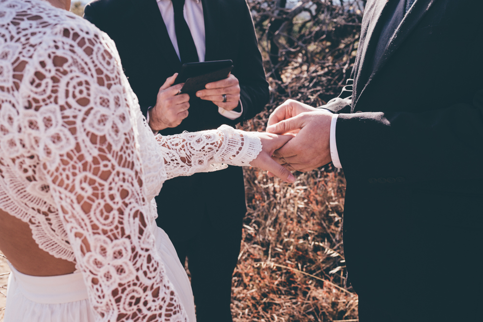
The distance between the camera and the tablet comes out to 83.9 cm.
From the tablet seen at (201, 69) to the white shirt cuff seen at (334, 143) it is 36.3 cm.
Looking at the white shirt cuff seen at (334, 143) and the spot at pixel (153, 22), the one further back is the spot at pixel (153, 22).
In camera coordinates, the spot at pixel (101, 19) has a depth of 90.0 cm.
